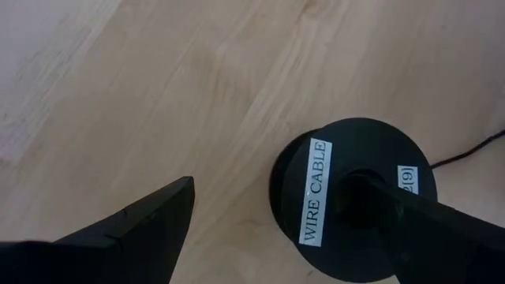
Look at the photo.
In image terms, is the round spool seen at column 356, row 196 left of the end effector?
No.

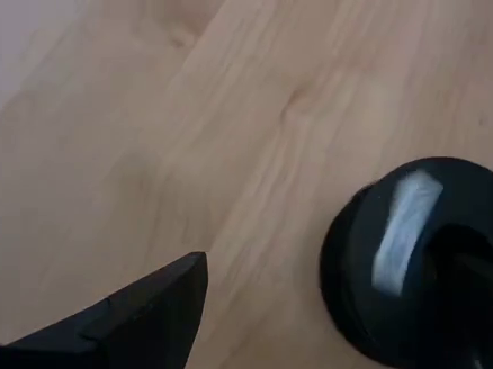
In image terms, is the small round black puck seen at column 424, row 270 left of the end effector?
No.

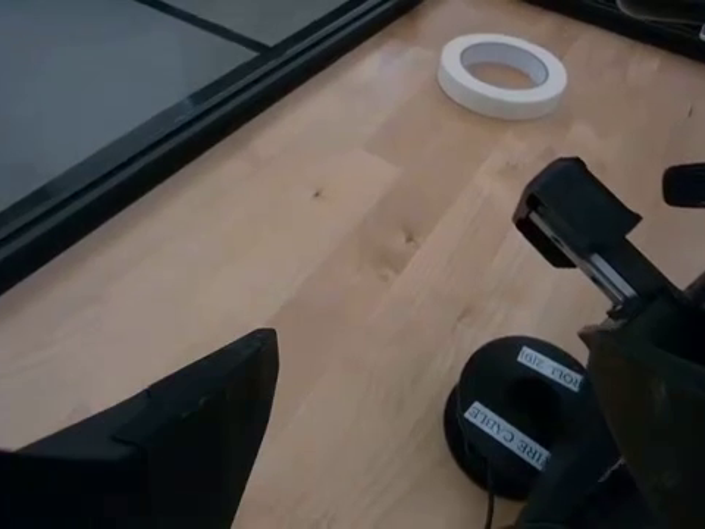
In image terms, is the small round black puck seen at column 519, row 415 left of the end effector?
No.

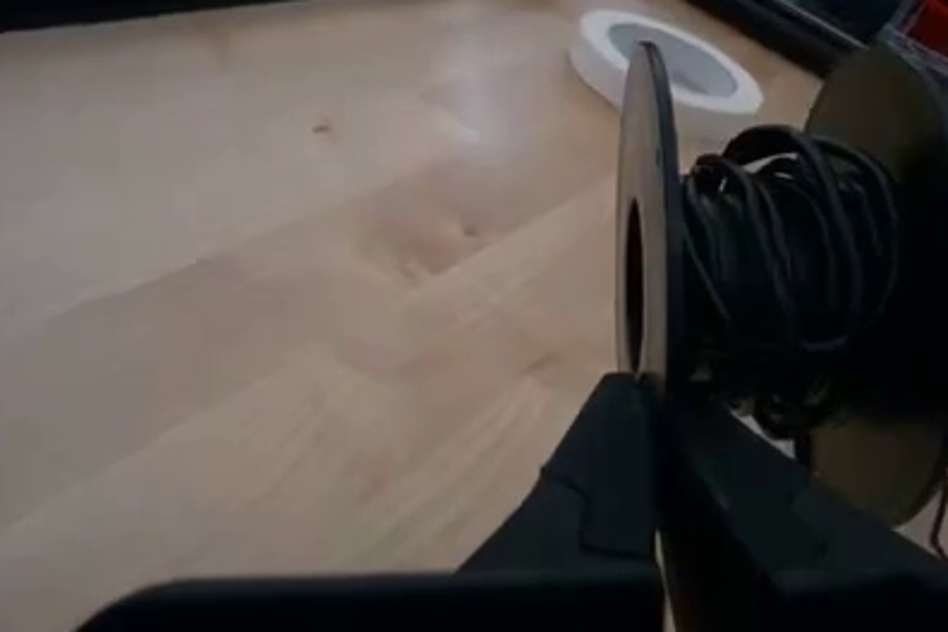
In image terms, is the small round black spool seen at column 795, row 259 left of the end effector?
No.

